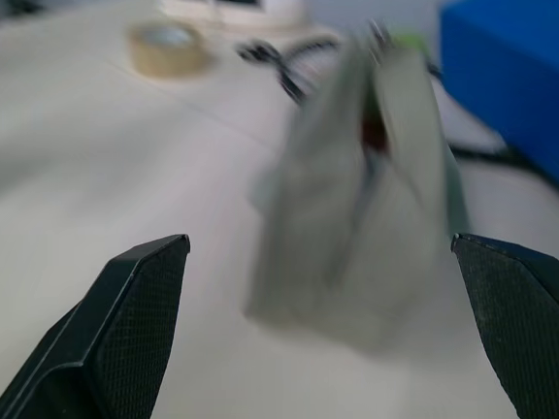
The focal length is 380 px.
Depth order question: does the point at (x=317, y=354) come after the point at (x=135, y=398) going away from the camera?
yes
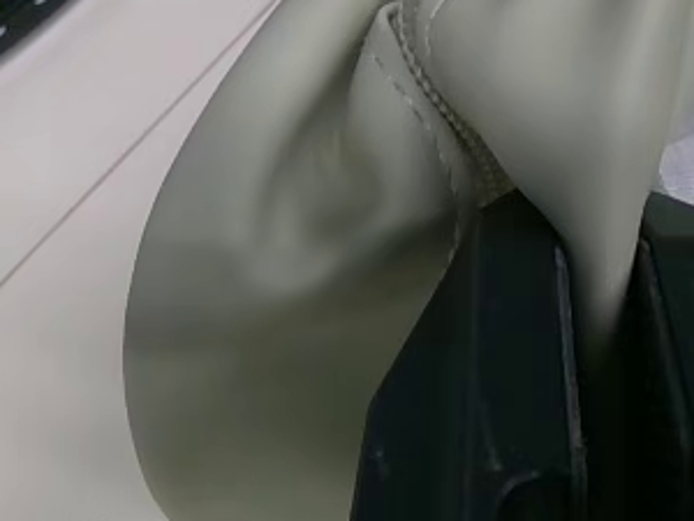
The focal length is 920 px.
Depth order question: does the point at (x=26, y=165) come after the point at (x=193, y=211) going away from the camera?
yes
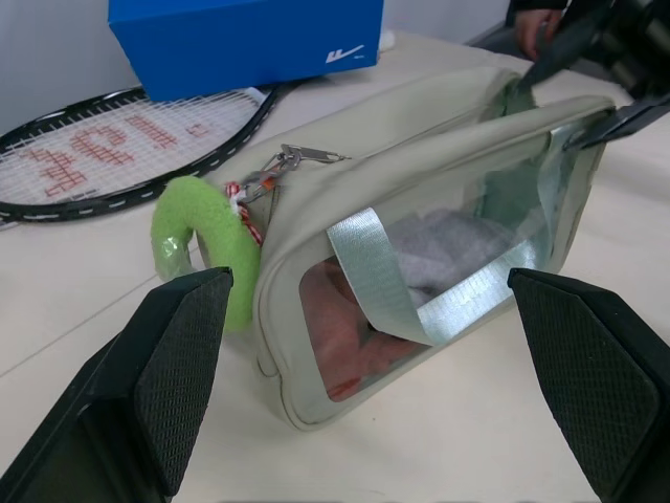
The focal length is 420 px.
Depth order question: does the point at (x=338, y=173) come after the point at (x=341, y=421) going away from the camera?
no
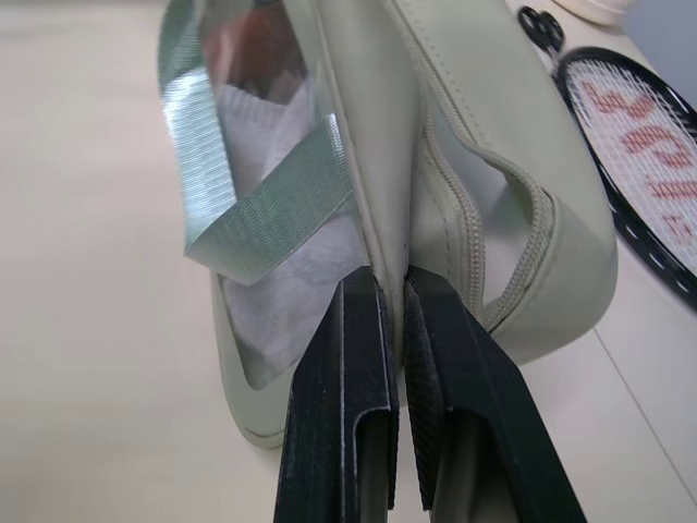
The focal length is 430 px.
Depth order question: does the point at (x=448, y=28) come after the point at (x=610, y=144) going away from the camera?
no
